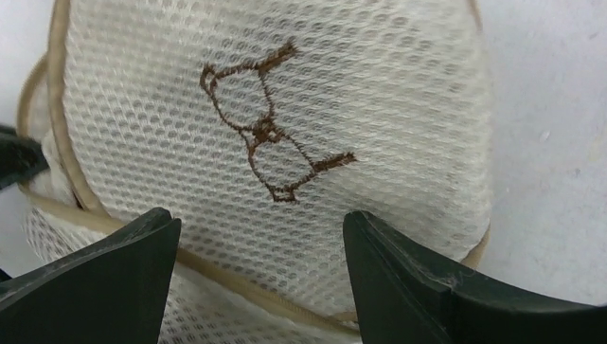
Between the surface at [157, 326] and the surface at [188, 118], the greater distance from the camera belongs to the surface at [188, 118].
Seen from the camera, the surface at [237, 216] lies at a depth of 6 inches.
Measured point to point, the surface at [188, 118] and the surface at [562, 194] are 7 inches apart.
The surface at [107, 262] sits 4 inches from the camera.
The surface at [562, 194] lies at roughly 8 inches from the camera.
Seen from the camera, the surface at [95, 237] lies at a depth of 6 inches.
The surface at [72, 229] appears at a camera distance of 6 inches.
